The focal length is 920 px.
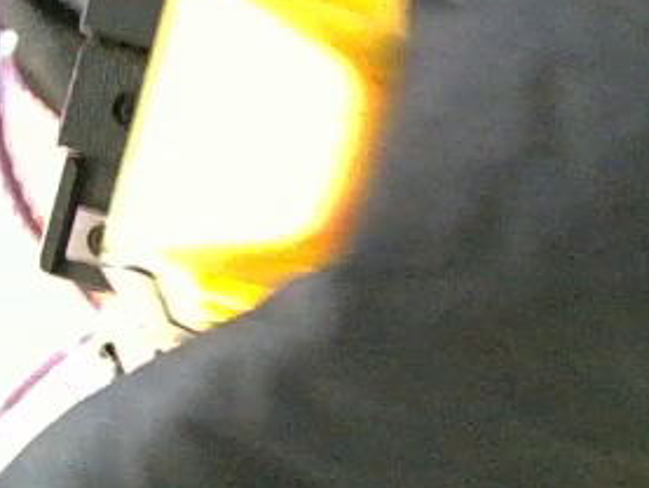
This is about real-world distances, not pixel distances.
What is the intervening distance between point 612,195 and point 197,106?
1.65 inches

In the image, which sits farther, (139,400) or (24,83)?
(24,83)

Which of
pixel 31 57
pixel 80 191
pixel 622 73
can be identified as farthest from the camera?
pixel 31 57

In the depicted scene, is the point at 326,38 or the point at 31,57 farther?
the point at 31,57

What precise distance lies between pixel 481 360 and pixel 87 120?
10.2 centimetres

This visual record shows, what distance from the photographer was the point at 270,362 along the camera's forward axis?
0.253 ft

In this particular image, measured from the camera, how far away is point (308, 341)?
0.074 meters

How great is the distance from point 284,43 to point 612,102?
0.030m

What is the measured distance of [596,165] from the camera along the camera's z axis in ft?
0.218

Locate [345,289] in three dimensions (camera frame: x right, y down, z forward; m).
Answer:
(0.002, 0.004, 0.073)

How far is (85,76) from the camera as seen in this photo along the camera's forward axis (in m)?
0.154

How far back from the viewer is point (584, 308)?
0.069 m

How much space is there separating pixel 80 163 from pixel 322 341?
100 millimetres

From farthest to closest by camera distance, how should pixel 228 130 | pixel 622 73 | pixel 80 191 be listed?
pixel 80 191 → pixel 228 130 → pixel 622 73

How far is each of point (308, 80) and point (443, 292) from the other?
22 millimetres

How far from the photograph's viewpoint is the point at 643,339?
2.75 inches

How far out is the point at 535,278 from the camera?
69 millimetres

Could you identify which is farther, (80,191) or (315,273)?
(80,191)

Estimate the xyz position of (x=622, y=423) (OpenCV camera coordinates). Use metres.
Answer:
(0.024, 0.015, 0.074)

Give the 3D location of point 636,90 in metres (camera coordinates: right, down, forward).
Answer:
(0.022, -0.011, 0.064)

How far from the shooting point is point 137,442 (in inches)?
3.44

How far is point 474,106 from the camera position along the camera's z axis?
7.0cm

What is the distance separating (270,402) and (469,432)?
0.66 inches
